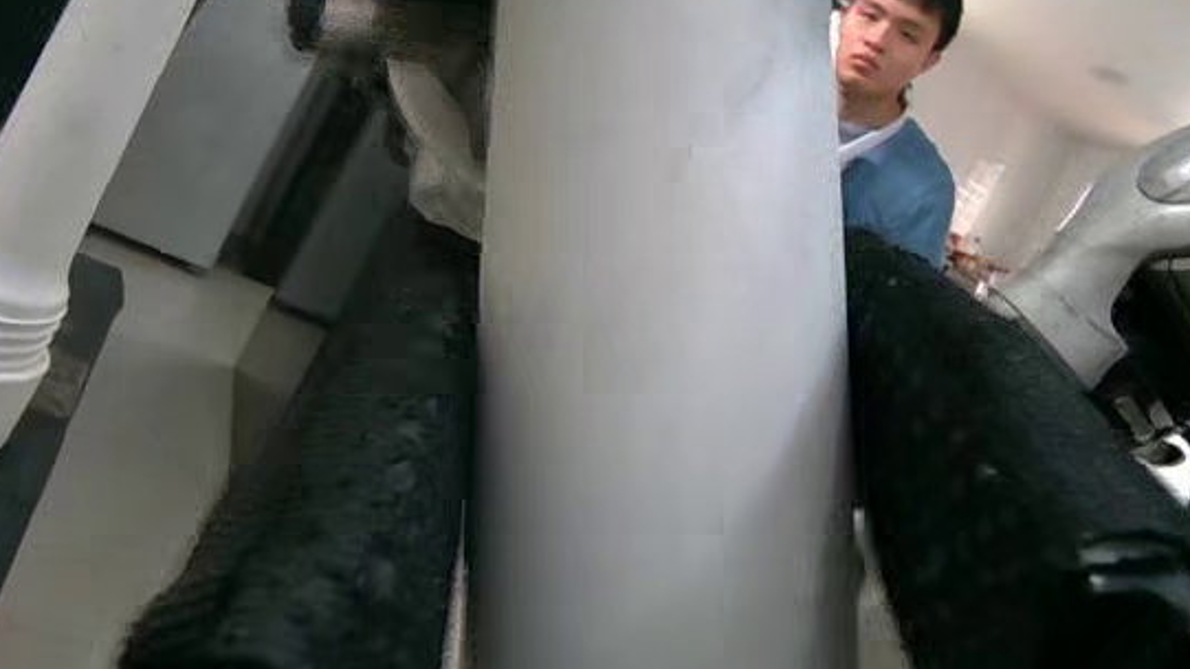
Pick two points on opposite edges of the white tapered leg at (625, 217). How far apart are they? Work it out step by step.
True size ≈ 3.2 cm
Edge pixels: (487, 217), (839, 217)
Size in the image = 839 − 487 = 352 px
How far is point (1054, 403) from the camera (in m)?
0.063
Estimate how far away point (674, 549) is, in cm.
7.2
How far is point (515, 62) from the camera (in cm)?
8.6
